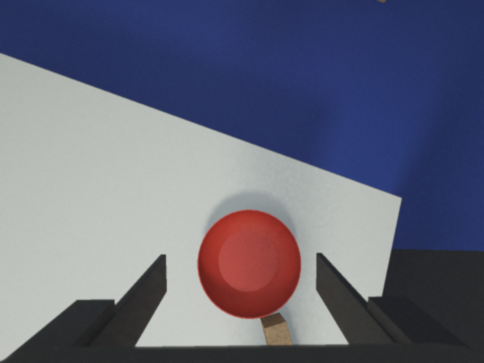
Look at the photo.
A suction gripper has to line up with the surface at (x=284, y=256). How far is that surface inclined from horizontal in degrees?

roughly 35°

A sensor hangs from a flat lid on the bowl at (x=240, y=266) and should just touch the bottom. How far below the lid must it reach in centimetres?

roughly 3.3 centimetres

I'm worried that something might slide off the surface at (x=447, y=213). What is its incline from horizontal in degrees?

roughly 0°

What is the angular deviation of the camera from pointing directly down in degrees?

roughly 14°

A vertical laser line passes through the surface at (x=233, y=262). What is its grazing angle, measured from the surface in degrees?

roughly 90°

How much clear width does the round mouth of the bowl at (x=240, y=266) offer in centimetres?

roughly 14.3 centimetres

